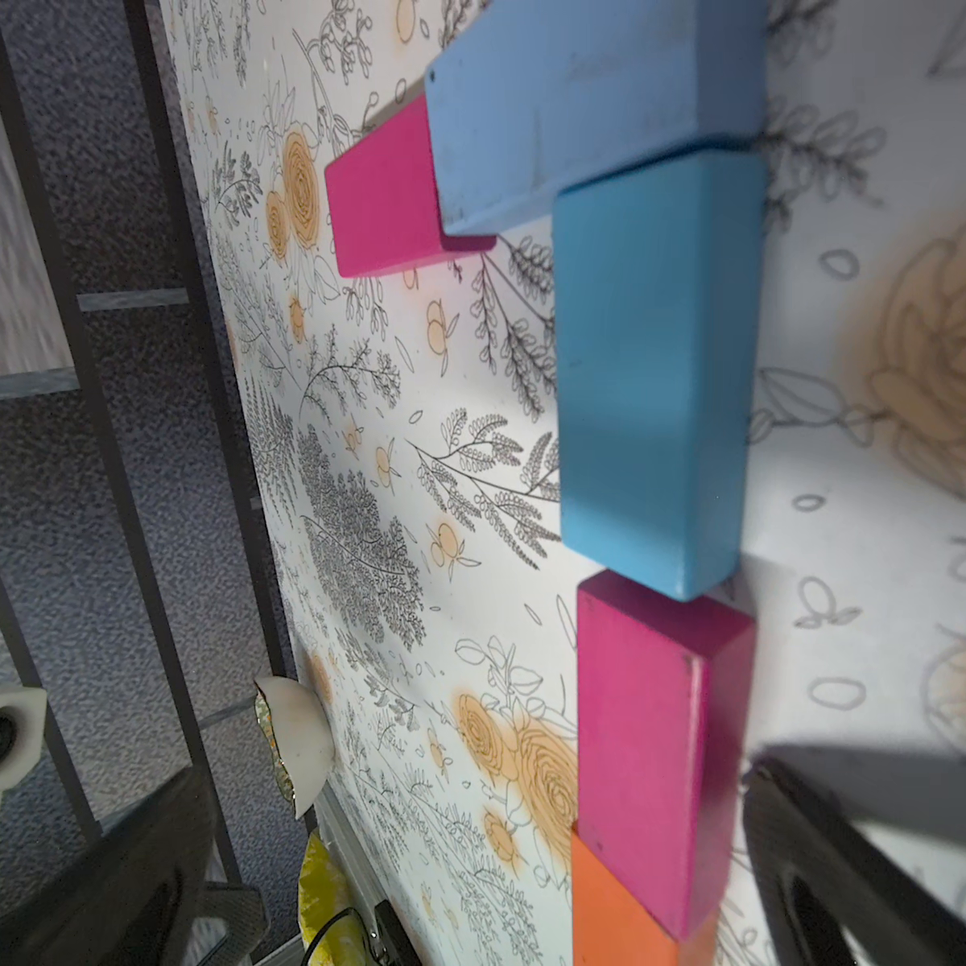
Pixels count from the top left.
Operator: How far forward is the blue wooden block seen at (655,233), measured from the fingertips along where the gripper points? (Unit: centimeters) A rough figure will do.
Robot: 2 cm.
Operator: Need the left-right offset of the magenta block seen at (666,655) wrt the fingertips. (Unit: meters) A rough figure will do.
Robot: 0.03 m right.
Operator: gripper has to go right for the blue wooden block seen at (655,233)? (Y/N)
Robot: Y.
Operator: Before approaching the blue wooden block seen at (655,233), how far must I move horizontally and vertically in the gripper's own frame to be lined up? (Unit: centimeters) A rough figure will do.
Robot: 3 cm right, 8 cm up.
